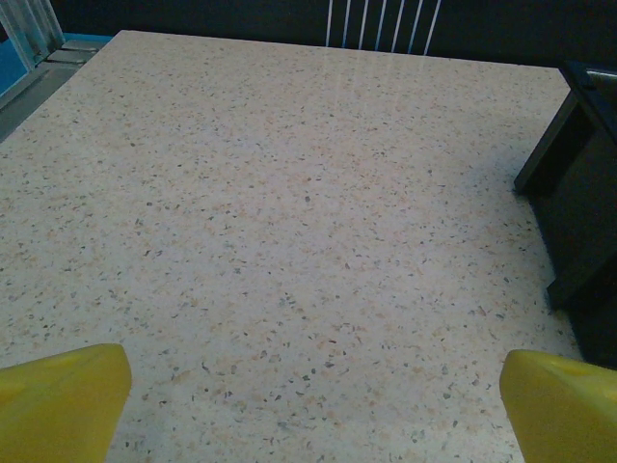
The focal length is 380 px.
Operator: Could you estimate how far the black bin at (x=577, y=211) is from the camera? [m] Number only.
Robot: 0.199
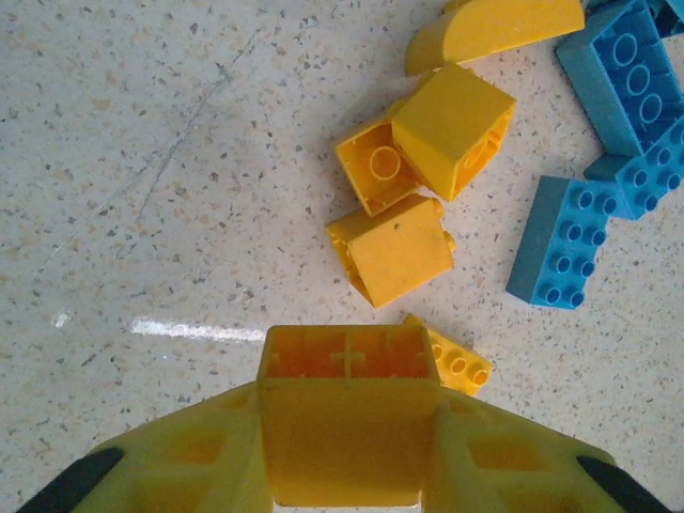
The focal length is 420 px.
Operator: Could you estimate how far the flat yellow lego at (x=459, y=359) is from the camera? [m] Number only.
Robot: 0.200
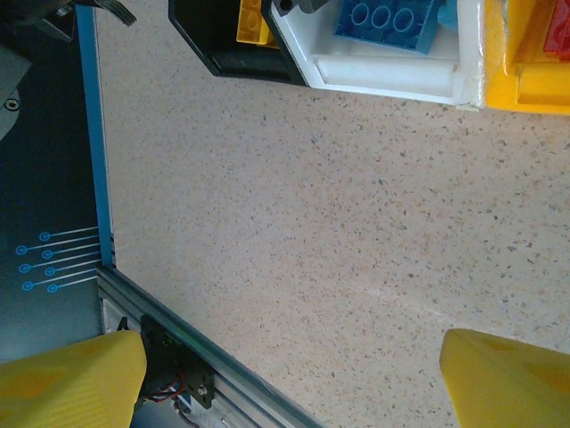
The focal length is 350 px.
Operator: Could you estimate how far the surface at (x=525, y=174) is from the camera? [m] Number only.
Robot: 0.204
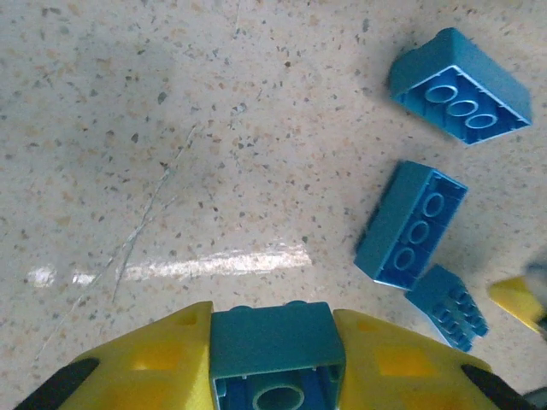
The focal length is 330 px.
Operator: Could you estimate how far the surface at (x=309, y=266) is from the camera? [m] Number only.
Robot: 0.183
